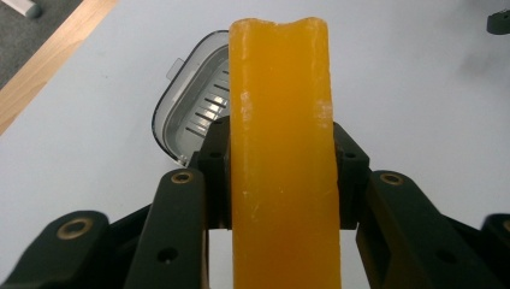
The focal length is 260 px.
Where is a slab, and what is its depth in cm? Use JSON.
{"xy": [283, 158], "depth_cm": 8.0}
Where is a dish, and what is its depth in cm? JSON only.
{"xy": [188, 111], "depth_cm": 24.3}
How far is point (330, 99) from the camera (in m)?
0.085
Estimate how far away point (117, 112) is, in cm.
28.0
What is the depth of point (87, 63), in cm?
29.6
